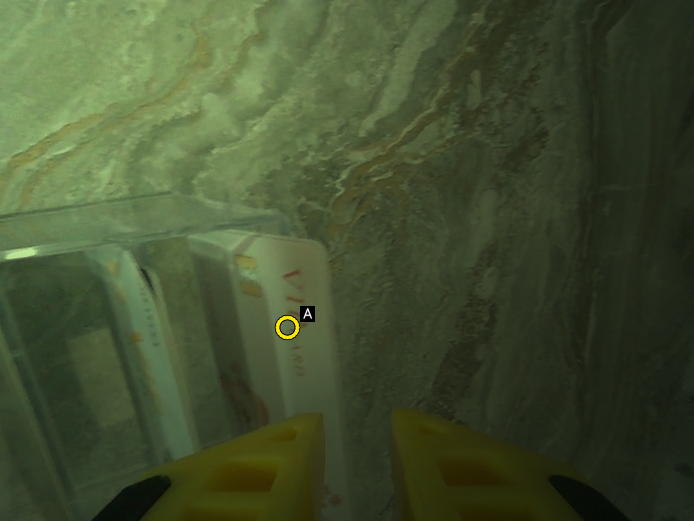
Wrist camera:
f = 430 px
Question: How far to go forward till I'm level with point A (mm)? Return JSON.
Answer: {"estimate_mm": 22}

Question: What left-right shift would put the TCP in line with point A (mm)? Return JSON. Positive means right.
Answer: {"right_mm": -17}

